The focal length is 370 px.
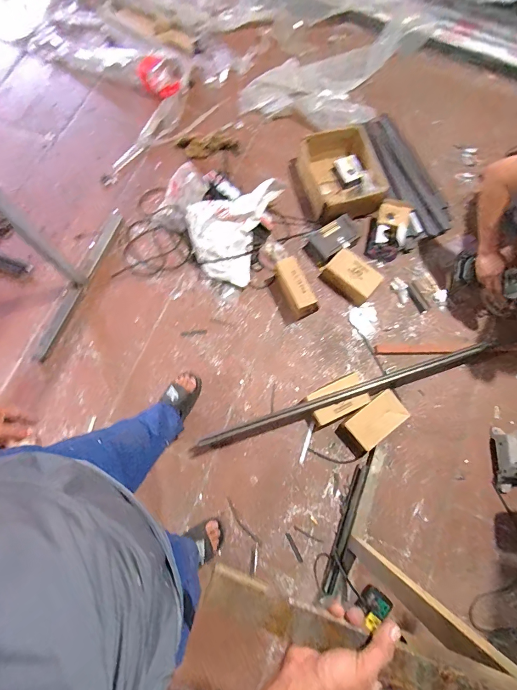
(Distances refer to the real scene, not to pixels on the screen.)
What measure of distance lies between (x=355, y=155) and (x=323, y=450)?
3.916 ft

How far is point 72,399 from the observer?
1.313 meters

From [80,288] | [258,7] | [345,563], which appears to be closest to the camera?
[345,563]

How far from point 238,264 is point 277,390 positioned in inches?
20.39

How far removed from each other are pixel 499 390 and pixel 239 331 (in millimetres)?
993

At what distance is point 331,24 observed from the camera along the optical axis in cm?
180.8

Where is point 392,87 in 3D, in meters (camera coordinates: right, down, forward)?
(0.647, -1.240, 1.763)

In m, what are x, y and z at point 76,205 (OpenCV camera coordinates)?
(-0.766, -0.590, 1.545)

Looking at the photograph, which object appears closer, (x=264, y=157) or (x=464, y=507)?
(x=464, y=507)

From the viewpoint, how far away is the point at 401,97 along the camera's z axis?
5.770ft

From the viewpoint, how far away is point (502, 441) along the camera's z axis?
1.246 meters

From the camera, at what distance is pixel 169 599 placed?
432 millimetres

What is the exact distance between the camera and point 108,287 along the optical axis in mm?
1437

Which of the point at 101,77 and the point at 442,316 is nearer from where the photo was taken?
the point at 442,316

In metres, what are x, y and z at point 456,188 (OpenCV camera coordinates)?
(0.875, -0.692, 1.616)

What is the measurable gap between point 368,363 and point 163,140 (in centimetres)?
132.0

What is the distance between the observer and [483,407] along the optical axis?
1338 mm

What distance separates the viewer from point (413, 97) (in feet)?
5.737

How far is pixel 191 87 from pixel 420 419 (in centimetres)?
176.2

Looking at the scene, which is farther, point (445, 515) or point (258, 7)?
point (258, 7)

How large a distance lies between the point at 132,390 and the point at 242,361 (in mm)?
420

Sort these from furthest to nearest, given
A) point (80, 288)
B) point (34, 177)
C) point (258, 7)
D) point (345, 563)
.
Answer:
1. point (258, 7)
2. point (34, 177)
3. point (80, 288)
4. point (345, 563)

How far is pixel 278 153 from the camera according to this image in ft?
5.233
